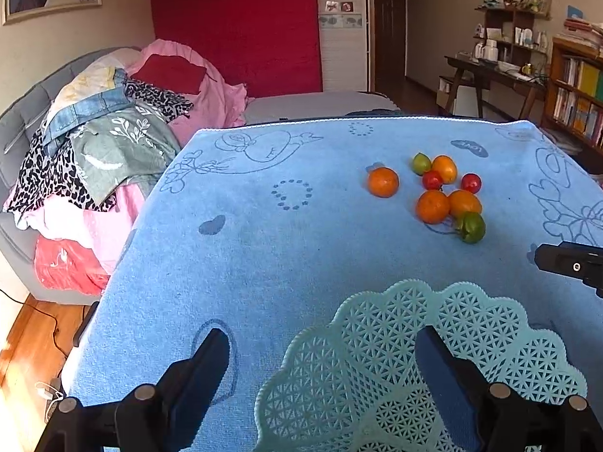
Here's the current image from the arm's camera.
To place the orange at 382,181 at the blue towel at 262,227, the robot would have to move it horizontally to the left in the image.
In image terms, the vertical direction the pale teal lattice basket at 348,396 must move to reach the orange at 382,181 is up.
the depth move for the blue towel at 262,227 to reach the pale teal lattice basket at 348,396, relative to the camera, is closer
